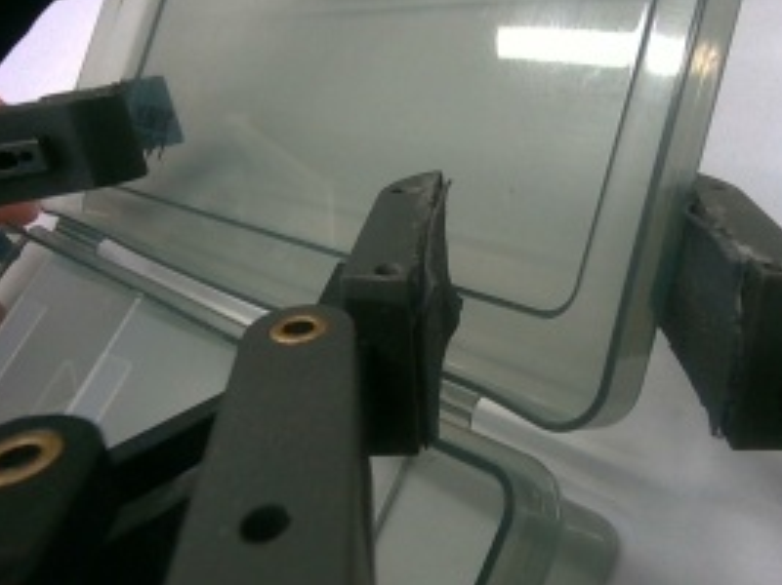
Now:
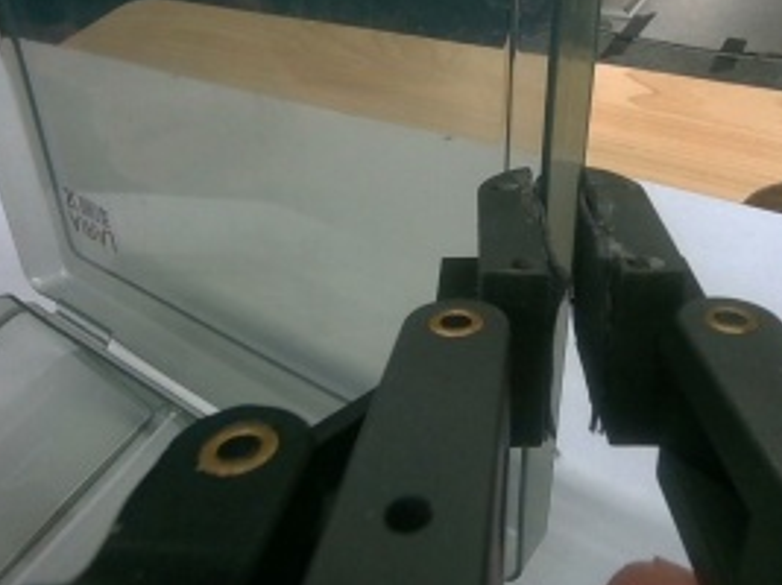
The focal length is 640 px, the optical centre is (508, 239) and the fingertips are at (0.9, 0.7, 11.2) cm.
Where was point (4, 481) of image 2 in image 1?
[37, 401]
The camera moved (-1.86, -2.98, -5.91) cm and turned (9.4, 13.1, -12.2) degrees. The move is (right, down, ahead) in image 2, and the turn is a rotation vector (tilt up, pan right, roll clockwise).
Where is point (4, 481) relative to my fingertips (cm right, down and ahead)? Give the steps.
Match in image 1: (37, 401)
Lens distortion: small
Without the rotation = (37, 401) rotated by (-9.4, -13.1, 12.2) degrees = (-323, 418)
Parallax in x = -323 - 4 = -327 px
Pixels from centre = -323 - 508 = -831 px
Depth = (focal length × move right - pixels from centre × move ahead) / parallax = (640 × (-1.86) - (-831) × (-5.91)) / (-327) = (-1190.4 - 4911.21) / (-327) = -6101.61 / (-327) = 18.7 cm
Right of the camera ≈ -14.9 cm
Down from the camera ≈ 7.2 cm
From the fingertips = (right, down, depth) - fingertips = (-14.9, 7.2, 18.7) - (0.9, 0.7, 11.2) = (-15.8, 6.5, 7.5) cm
Would closing now pinch that exact spot? no
